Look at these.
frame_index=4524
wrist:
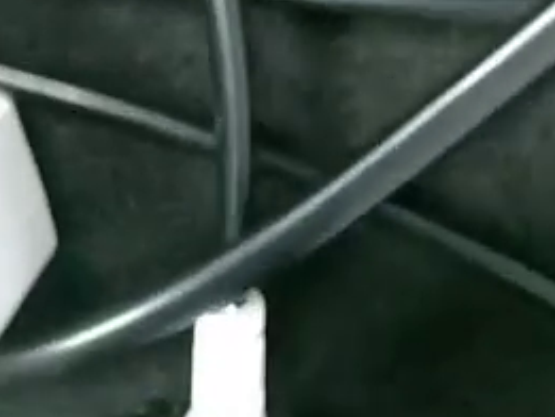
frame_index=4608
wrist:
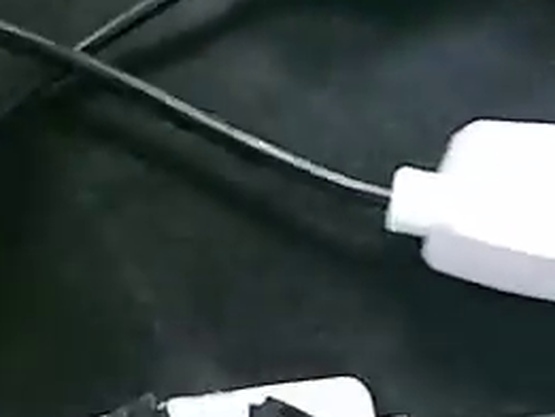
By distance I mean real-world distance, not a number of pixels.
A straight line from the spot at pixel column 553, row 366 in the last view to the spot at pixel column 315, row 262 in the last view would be 0.04 m long.
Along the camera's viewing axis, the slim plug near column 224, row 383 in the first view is 0.11 m out.
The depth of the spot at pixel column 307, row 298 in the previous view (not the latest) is 0.12 m.
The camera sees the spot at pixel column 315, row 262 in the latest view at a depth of 0.17 m.
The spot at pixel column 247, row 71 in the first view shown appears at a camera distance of 0.10 m.
